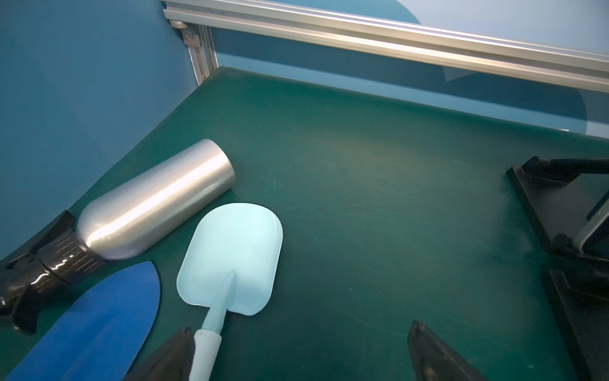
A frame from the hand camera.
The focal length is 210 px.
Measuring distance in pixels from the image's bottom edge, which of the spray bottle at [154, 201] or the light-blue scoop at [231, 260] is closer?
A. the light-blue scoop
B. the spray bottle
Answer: A.
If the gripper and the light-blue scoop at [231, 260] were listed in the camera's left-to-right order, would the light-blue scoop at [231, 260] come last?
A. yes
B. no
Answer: B.
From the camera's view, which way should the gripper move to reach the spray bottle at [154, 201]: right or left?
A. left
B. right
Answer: A.
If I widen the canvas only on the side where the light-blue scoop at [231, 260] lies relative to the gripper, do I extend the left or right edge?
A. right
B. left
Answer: B.
